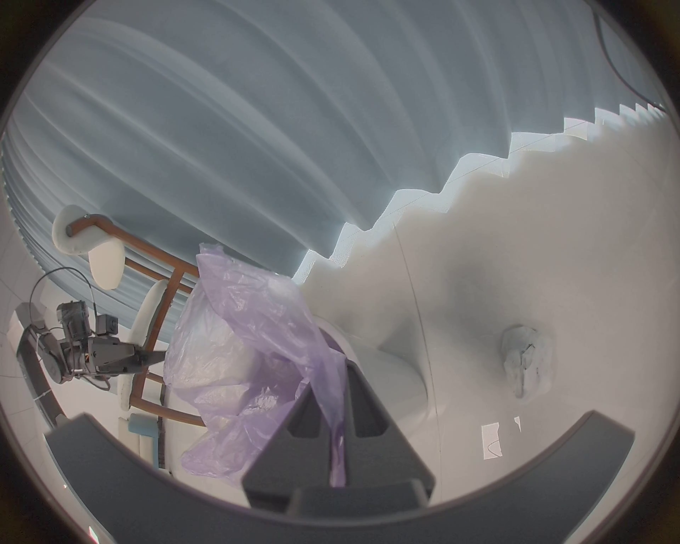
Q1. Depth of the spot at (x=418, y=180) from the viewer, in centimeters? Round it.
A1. 42 centimeters

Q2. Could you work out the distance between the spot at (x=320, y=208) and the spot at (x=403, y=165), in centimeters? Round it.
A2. 25 centimeters

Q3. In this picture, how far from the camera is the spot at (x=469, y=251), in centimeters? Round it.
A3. 32 centimeters

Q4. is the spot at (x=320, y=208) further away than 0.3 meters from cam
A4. yes

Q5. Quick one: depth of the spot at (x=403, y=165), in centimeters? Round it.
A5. 41 centimeters

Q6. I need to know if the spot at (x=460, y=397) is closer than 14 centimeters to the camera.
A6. no

